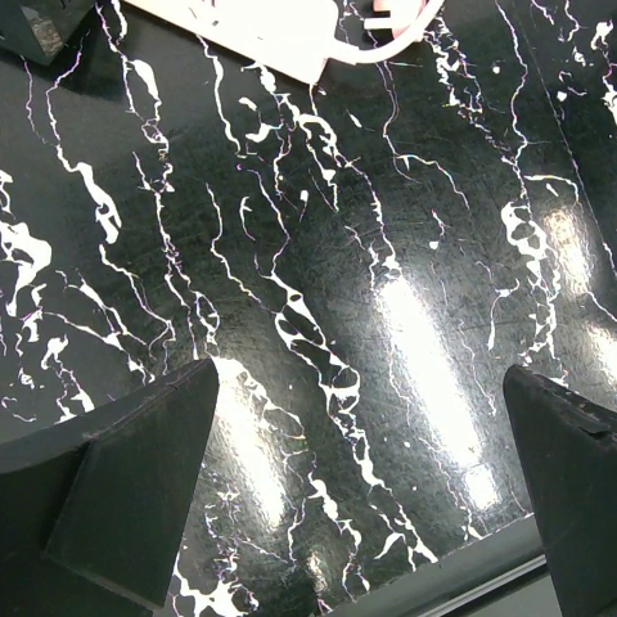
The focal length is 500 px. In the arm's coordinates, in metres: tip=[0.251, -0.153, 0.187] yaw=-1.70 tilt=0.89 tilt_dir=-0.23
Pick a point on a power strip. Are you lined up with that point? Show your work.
Power strip: pixel (287, 35)
Spot straight below the gripper: (332, 348)
Gap right in the picture ≈ -0.030 m
Gap up in the picture ≈ 0.183 m
Picture right, in the arm's axes = (cos(yaw), sin(yaw)) = (cos(-1.70), sin(-1.70)) = (-0.129, -0.992)
Picture up, in the arm's axes = (-sin(yaw), cos(yaw)) = (0.992, -0.129)
Move = gap right · picture right + gap up · picture up = -0.030 · (-0.129, -0.992) + 0.183 · (0.992, -0.129) = (0.185, 0.006) m
New position = tip + move = (0.251, -0.153) + (0.185, 0.006) = (0.436, -0.147) m
Distance to move = √(0.185² + 0.006²) = 0.185 m
Lined up (within 0.02 m)? 0.185 ≥ 0.02, so no
